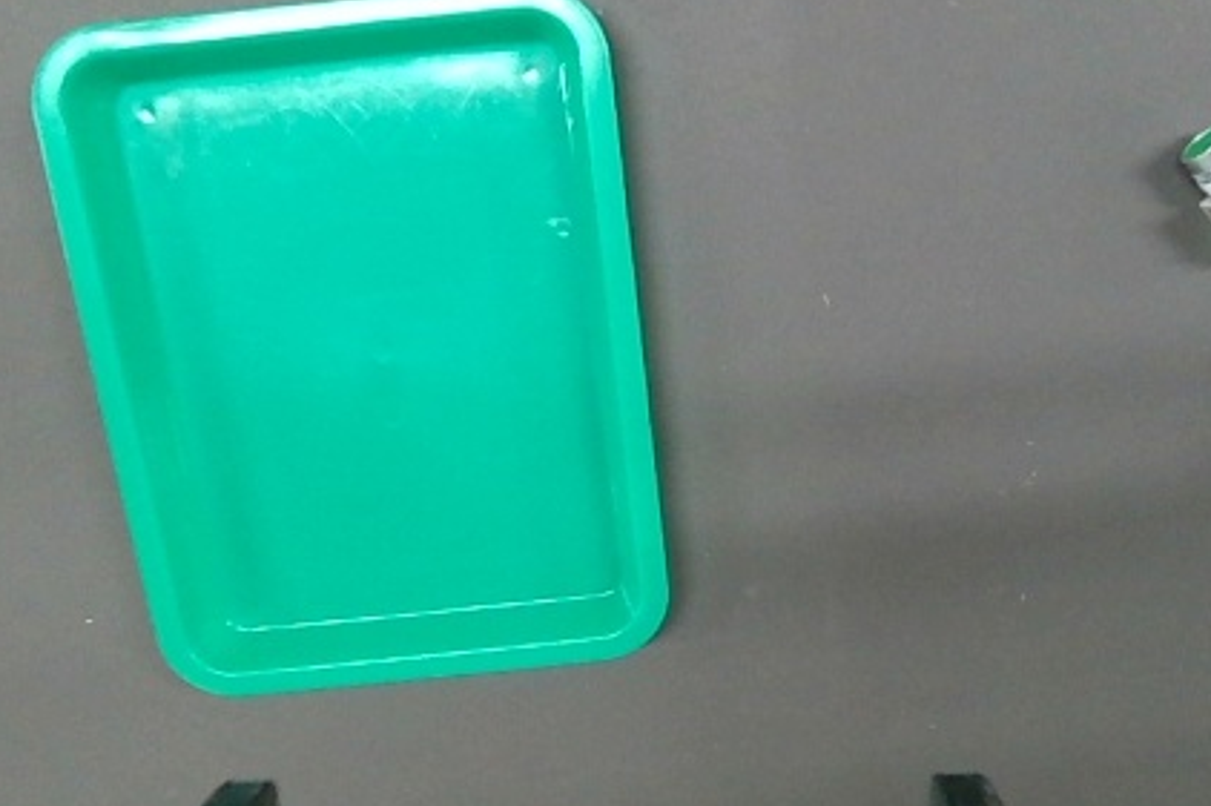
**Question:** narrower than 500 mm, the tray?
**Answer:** yes

